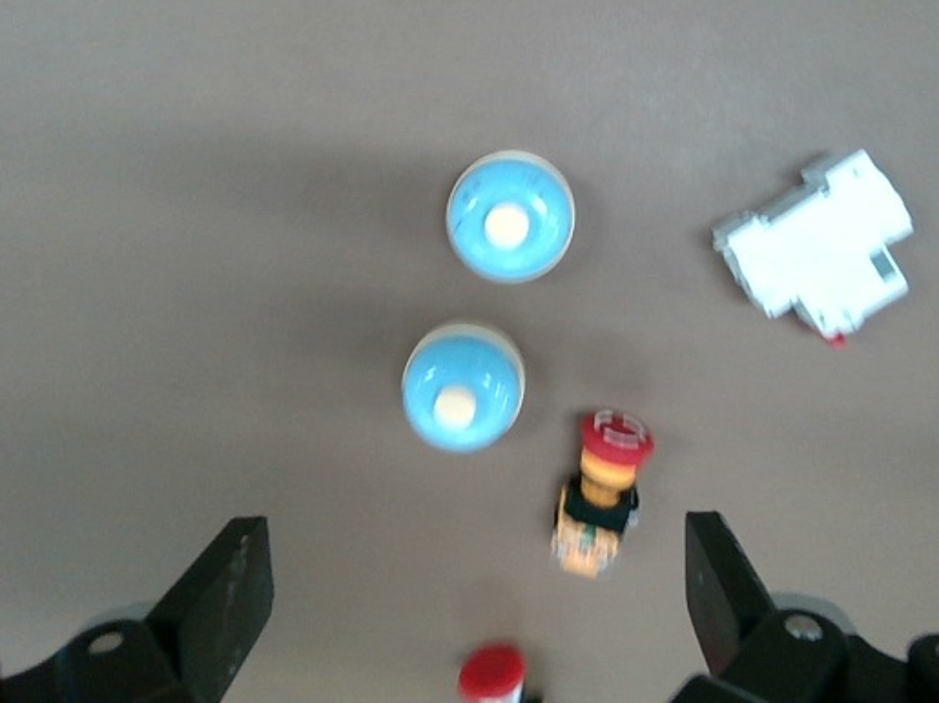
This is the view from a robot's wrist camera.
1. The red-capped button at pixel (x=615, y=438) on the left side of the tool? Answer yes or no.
no
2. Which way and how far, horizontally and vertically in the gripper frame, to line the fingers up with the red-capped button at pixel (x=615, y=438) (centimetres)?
right: 5.8 centimetres and down: 4.7 centimetres
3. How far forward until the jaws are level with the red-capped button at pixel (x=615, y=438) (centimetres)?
roughly 18.6 centimetres
